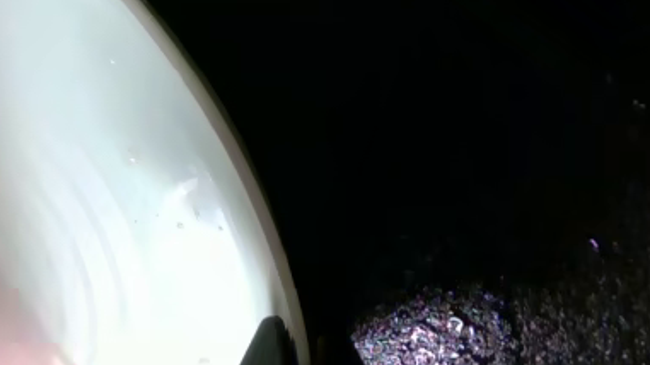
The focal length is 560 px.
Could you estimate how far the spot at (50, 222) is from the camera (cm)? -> 9.7 centimetres.
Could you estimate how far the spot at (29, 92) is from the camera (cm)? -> 8.8 centimetres.
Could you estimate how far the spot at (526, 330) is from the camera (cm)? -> 9.4 centimetres.
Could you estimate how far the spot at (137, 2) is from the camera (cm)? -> 7.9 centimetres.
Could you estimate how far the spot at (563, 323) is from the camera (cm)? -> 9.2 centimetres.
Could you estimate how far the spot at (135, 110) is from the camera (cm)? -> 8.5 centimetres.
